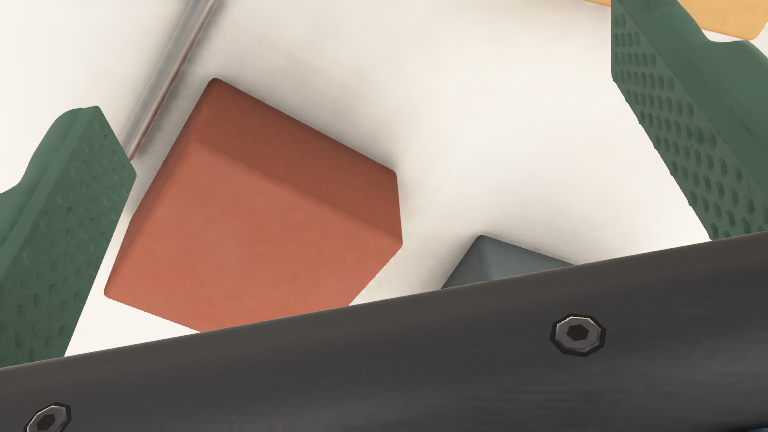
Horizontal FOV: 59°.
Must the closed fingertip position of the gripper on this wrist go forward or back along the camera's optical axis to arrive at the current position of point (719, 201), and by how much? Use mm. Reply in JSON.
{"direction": "back", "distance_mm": 48}

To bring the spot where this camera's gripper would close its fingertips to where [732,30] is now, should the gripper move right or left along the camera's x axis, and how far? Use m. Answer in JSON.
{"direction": "right", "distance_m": 0.116}

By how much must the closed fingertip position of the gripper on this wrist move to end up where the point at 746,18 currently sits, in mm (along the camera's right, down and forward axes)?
(119, -34, 62)

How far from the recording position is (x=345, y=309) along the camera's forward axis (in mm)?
69

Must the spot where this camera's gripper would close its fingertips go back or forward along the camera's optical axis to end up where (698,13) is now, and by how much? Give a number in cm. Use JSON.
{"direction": "forward", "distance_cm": 6.0}

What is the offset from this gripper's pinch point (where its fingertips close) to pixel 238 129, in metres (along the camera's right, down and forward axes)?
(-0.048, -0.005, 0.104)

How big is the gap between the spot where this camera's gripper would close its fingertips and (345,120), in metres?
0.138

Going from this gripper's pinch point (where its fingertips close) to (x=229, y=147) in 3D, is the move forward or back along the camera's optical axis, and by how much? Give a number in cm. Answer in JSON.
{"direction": "forward", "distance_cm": 9.3}

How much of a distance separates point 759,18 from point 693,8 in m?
0.022

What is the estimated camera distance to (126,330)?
366mm

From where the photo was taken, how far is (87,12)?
0.253 meters

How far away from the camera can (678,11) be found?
12.5 centimetres

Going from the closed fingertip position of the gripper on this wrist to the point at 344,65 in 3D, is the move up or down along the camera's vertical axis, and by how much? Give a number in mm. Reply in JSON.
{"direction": "up", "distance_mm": 32}

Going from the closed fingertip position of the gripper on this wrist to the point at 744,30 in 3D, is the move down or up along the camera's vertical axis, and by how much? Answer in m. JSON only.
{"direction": "up", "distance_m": 0.030}

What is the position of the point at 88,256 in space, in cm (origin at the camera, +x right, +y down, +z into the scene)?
(-5.8, 0.8, 13.4)

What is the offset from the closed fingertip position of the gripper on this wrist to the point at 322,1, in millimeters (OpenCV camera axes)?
(-17, -52, 104)

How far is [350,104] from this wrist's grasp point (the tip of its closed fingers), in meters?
0.134

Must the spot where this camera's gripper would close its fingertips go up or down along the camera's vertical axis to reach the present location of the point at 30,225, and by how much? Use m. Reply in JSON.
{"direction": "down", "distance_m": 0.029}
